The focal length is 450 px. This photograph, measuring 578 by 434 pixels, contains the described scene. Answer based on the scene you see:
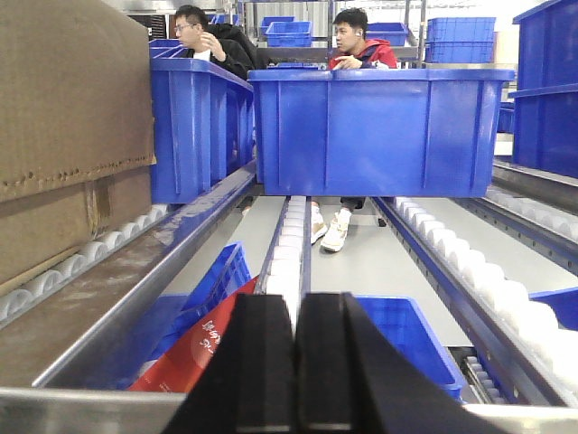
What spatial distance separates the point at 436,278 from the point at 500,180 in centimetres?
49.1

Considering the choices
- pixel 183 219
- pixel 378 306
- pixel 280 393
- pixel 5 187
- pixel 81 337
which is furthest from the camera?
pixel 378 306

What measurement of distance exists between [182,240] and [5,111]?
0.153m

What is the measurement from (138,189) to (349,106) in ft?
0.979

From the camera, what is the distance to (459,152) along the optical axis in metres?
0.611

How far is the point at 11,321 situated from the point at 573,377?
276 mm

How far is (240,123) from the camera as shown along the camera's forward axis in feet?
2.613

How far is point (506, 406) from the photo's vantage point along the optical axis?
169mm

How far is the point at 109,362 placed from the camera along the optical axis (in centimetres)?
22.3

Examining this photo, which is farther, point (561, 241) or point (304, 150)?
point (304, 150)

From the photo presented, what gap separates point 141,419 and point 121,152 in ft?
1.038

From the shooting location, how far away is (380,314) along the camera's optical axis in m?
1.078

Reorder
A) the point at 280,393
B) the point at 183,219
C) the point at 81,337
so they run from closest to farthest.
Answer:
the point at 280,393
the point at 81,337
the point at 183,219

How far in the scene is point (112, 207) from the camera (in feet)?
1.393

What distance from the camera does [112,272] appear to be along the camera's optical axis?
0.289 metres

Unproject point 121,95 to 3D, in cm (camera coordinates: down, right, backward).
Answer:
(-10.1, -15.8, -42.4)

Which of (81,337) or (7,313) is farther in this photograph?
(7,313)

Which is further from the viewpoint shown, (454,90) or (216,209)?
(454,90)

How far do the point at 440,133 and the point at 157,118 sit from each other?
368 millimetres

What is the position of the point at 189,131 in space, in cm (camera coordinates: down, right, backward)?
(-8.2, -11.5, -51.8)

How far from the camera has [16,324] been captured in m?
0.225

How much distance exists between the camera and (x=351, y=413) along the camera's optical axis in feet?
0.246

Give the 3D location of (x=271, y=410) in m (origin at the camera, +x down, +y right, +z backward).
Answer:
(0.033, -0.003, -0.070)
